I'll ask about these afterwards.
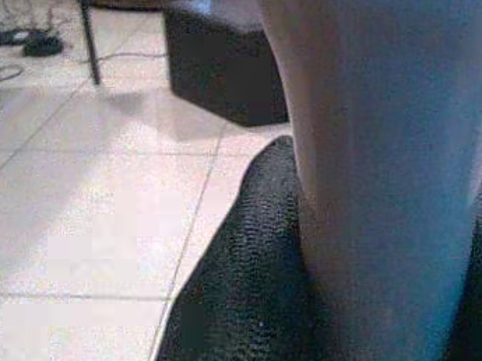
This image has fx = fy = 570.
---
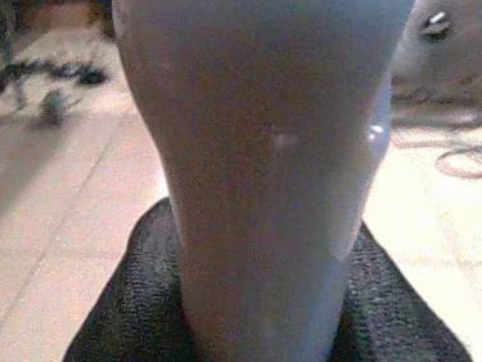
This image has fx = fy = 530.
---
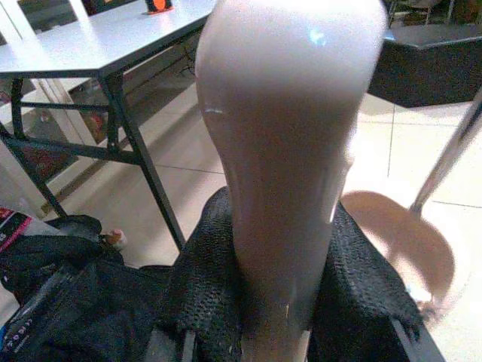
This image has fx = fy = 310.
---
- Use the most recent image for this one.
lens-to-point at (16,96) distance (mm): 882
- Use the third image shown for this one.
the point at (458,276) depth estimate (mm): 433
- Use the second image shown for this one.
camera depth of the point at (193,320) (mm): 62
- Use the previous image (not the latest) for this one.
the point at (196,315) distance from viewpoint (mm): 61
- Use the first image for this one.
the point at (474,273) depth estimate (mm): 63
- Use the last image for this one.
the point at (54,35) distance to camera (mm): 961
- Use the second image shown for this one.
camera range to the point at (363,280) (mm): 70
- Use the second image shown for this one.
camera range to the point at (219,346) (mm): 61
